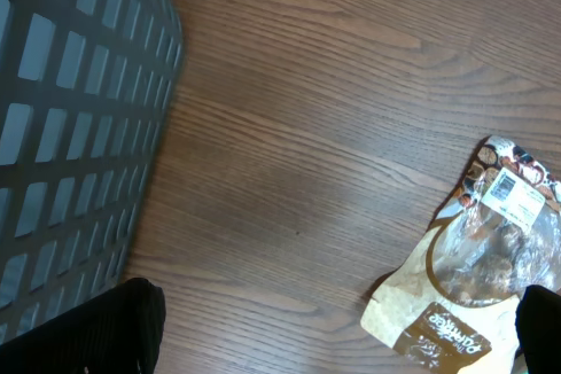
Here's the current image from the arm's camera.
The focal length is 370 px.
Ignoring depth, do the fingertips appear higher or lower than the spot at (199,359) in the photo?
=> higher
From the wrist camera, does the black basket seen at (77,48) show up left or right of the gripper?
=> left
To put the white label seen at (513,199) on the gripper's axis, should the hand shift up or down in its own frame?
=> down
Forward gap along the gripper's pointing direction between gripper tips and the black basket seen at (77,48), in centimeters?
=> 11.9 cm
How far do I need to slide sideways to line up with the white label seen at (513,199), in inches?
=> right: 6.4 in
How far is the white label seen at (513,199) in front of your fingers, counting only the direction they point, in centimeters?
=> 22.8 cm
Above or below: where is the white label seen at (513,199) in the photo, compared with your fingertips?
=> above
